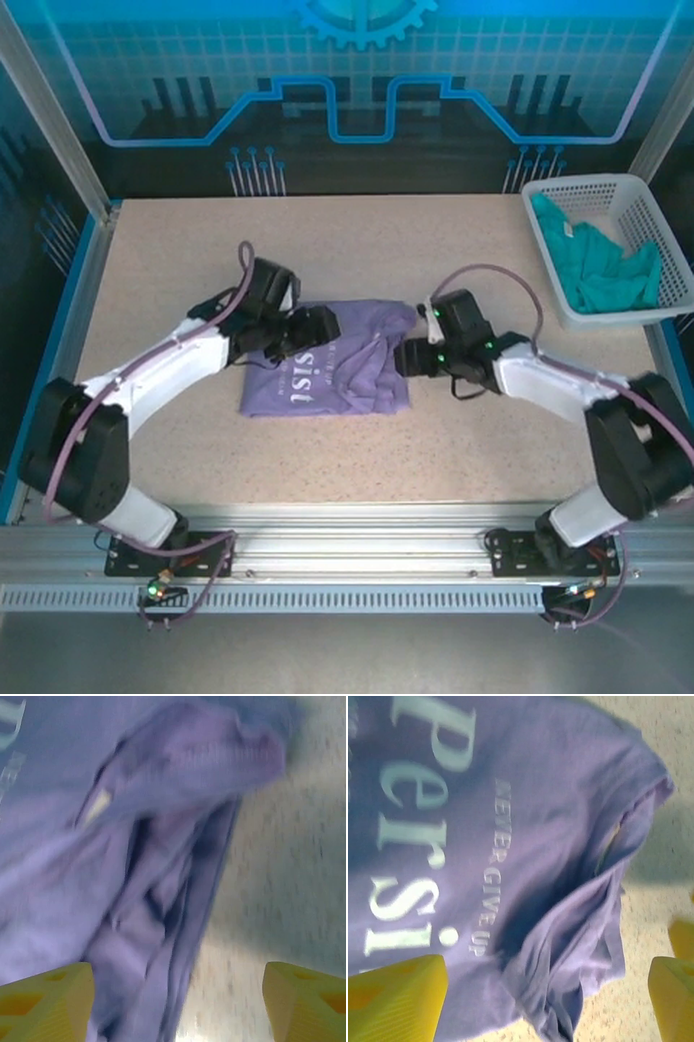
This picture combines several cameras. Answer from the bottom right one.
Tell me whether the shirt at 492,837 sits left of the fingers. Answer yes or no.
yes
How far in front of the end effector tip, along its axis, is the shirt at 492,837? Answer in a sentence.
For the fingertips to be even with the shirt at 492,837, the arm must advance 89 mm.
